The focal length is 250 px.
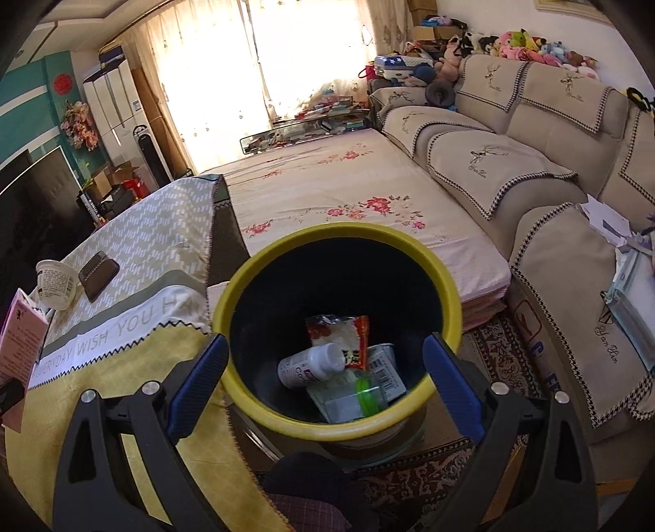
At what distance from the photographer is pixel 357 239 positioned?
289mm

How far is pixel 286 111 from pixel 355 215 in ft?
6.13

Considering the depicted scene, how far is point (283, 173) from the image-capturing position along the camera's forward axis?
1.63 metres

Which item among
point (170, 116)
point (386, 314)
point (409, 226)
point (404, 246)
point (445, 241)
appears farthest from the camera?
point (170, 116)

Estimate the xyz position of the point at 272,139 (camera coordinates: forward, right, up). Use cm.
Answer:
(218.6, -50.9, 124.1)

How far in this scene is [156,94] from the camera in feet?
5.72

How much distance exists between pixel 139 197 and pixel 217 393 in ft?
7.94

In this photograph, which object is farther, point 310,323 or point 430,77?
point 430,77

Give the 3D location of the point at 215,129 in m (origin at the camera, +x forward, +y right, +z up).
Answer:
(2.221, -1.177, 1.486)

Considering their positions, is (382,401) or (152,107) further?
(152,107)

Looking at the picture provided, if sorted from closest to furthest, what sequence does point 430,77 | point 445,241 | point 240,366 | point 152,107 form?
point 240,366 → point 445,241 → point 430,77 → point 152,107

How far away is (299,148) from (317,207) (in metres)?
1.06

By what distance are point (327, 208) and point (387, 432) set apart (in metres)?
1.03

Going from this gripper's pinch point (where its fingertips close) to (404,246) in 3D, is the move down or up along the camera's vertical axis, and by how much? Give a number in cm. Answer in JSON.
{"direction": "up", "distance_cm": 5.9}

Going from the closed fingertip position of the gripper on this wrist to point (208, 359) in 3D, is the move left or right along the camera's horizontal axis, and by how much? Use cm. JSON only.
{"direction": "left", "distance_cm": 4.9}

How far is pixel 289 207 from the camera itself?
1.28 m

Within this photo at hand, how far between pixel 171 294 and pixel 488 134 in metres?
1.37

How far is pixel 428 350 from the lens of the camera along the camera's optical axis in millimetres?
101

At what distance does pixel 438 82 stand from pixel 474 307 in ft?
5.74

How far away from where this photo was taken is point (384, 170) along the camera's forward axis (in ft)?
4.59

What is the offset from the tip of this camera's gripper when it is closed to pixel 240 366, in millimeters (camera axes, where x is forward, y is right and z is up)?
(92, -83, -59)

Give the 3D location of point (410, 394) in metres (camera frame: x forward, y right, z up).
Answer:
(0.151, 0.059, -0.087)

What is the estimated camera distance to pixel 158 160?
1.83 metres

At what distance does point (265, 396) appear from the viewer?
0.805ft

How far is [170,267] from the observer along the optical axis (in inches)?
8.99

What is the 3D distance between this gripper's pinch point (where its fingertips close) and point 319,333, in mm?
214

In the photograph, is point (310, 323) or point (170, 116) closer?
point (310, 323)
